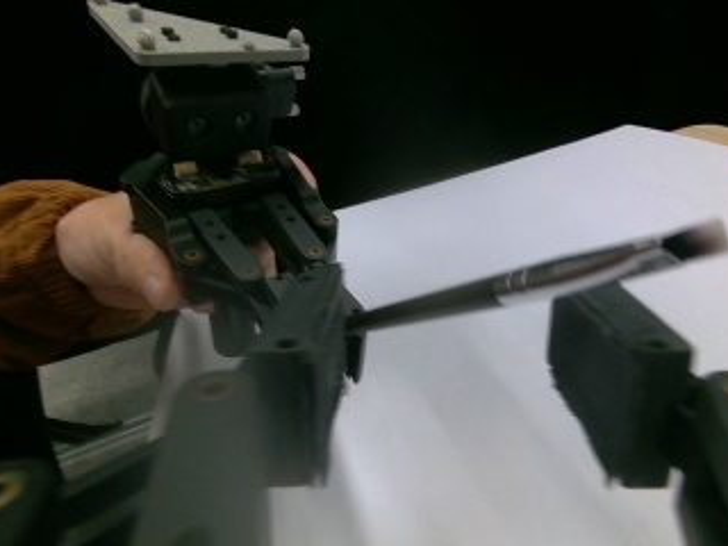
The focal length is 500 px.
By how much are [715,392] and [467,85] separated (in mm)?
836

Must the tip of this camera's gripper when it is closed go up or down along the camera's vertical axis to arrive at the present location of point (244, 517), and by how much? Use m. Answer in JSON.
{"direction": "down", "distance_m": 0.019}

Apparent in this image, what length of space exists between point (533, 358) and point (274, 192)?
157 mm

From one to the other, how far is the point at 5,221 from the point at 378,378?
0.210 m

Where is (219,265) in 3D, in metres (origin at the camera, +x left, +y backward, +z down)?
(0.051, -0.179, -0.003)

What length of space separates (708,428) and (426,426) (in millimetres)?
185

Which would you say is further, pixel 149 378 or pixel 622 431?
pixel 149 378

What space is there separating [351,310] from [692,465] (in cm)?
11.3

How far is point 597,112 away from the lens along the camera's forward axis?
89.4 cm

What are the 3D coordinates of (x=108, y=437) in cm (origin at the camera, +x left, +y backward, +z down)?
(64.9, -130.7, 42.1)

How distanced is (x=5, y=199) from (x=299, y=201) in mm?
166

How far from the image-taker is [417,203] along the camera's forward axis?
1.570ft

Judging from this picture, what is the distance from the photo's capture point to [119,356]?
5.436 feet

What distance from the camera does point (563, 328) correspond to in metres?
0.088

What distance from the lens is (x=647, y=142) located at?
477 mm

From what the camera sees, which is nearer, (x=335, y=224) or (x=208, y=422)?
(x=208, y=422)

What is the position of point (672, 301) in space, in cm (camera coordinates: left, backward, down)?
(-17.5, -26.5, 1.6)

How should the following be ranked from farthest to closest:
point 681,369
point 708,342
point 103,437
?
point 103,437
point 708,342
point 681,369

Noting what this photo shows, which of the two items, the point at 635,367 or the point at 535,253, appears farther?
the point at 535,253

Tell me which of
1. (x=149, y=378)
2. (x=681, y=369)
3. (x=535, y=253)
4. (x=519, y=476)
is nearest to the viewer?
(x=681, y=369)

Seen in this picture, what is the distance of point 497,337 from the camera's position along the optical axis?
0.909 ft

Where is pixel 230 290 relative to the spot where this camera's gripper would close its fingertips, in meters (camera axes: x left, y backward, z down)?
(0.063, -0.063, -0.002)

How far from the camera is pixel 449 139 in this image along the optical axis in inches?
33.30

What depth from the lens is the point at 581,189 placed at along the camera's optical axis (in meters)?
0.418

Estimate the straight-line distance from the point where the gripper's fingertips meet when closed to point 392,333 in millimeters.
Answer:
196

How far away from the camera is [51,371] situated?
1.671 meters

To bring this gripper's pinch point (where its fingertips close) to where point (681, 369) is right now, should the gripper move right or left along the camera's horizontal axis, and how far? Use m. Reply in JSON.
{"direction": "right", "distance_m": 0.026}
